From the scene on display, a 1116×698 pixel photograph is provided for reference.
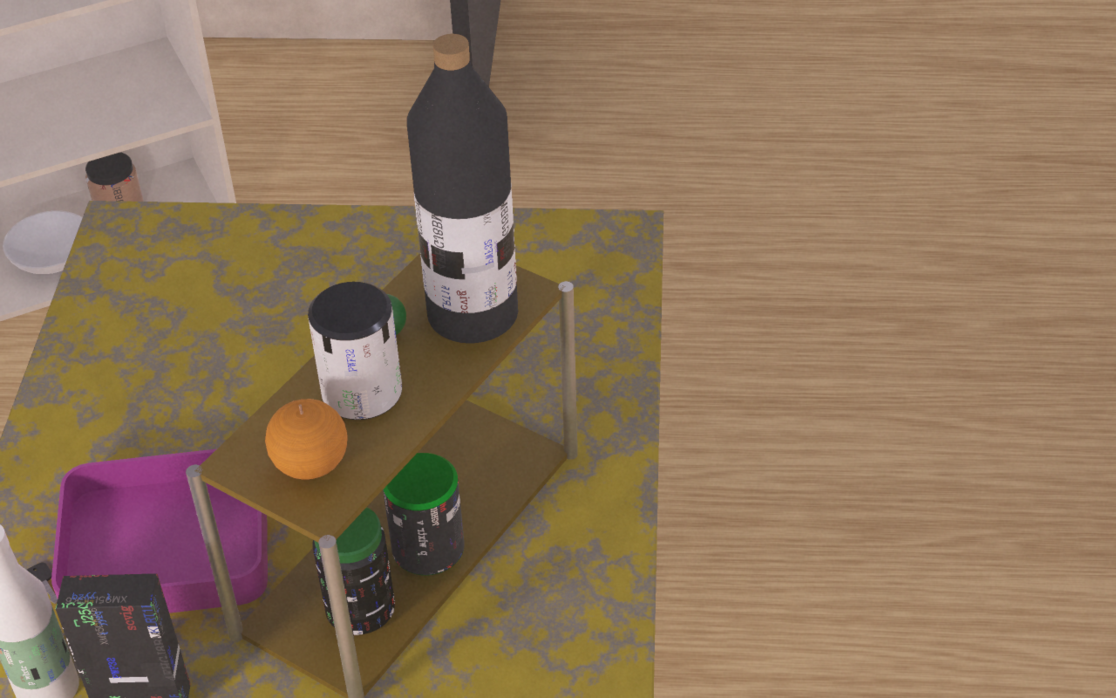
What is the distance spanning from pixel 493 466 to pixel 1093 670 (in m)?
1.05

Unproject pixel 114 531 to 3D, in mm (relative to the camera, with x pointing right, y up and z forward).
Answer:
(-461, -190, 1843)

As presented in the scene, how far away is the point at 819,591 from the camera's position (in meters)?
2.57

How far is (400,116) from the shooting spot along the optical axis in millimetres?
3385

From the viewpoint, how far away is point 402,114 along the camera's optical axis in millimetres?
3389

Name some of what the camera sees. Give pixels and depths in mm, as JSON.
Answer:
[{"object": "can", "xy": [425, 515], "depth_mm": 1714}]

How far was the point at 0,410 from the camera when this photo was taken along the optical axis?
2865mm

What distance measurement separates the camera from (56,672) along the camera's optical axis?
1662mm

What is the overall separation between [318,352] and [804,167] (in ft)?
6.03

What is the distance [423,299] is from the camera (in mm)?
1724

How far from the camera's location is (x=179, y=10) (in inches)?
113.64

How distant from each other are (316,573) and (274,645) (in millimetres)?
93

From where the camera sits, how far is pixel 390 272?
211.8 centimetres

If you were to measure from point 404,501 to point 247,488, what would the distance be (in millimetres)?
198

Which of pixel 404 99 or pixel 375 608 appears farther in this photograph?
pixel 404 99

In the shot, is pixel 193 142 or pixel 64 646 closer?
pixel 64 646

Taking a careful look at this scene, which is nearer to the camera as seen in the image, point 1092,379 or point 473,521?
point 473,521

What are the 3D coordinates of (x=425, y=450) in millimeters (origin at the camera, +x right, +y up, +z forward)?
(-143, -109, 1904)
